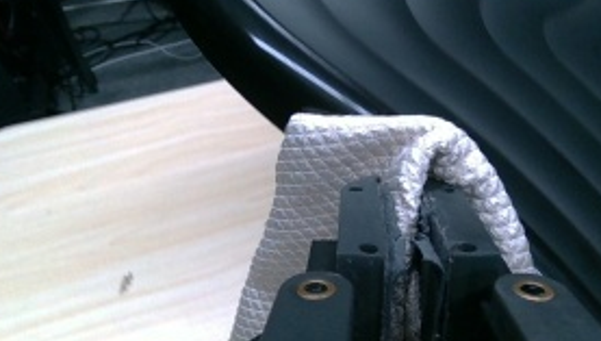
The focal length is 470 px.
Between pixel <207, 324> and pixel <478, 242>, the greater distance from the camera belongs to pixel <207, 324>.
Pixel <380, 229> is at a depth of 8.4 cm.
From the lens, pixel <411, 324> is about 8.7 cm away.
From where the picture was taken, pixel <168, 177> is about 38.9 cm away.
Taking depth into account, pixel <168, 177> and pixel <150, 257> are 8.0 cm apart.
A straight line from pixel <207, 324> to pixel <380, 229> would be 22.9 cm long.
From the look of it, pixel <150, 257> is 32.9 cm from the camera.
